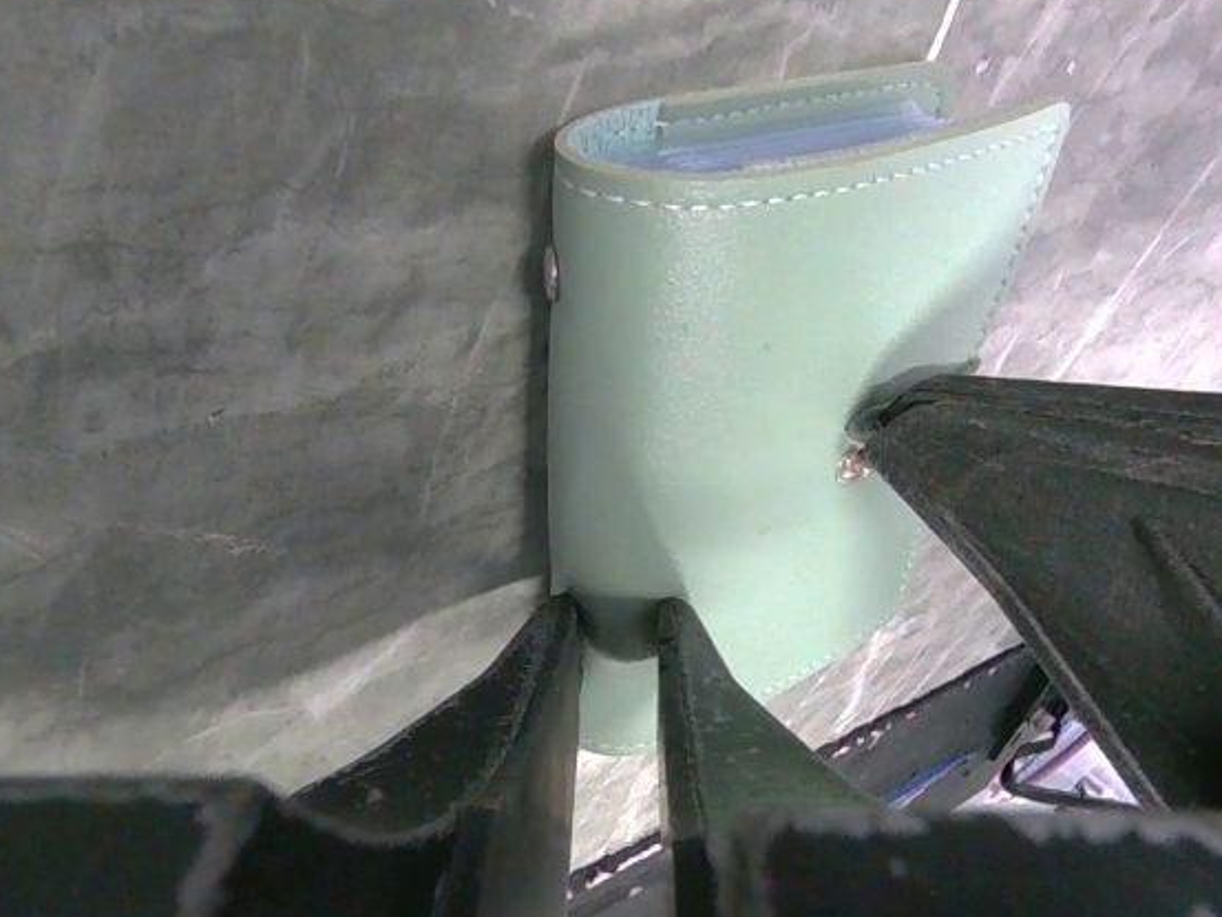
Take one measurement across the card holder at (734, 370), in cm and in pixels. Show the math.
Actual size ≈ 7.9 cm
Opposite edges: (652, 599), (831, 74)
Size in pixels = sqrt((831 - 652)^2 + (599 - 74)^2) = 555 px
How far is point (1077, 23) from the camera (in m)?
0.17
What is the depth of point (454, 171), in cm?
10.7
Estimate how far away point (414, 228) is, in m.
0.11
